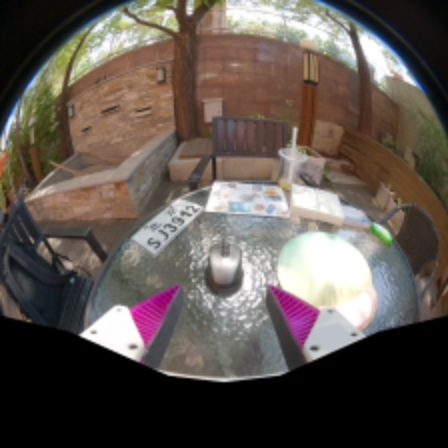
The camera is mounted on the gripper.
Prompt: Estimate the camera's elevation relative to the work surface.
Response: about 0.260 m

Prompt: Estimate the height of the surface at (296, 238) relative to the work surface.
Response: about 0.000 m

